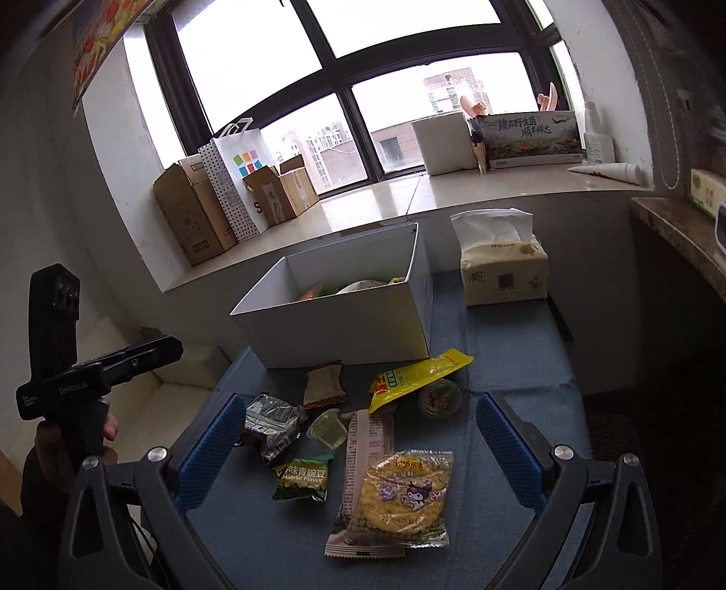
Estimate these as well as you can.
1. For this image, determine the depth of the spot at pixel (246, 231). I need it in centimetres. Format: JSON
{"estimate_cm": 91.0}
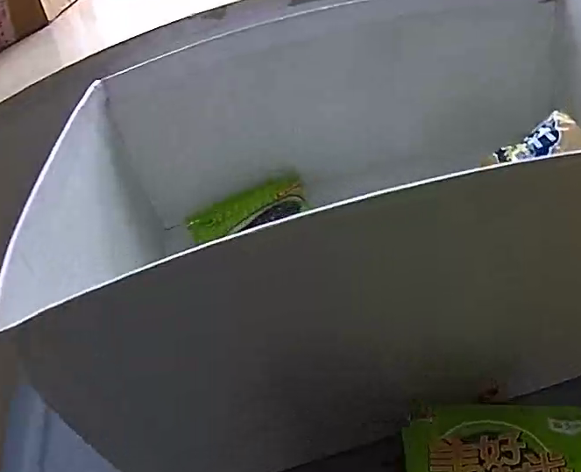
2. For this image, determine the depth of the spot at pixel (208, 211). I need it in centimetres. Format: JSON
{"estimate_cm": 35.8}
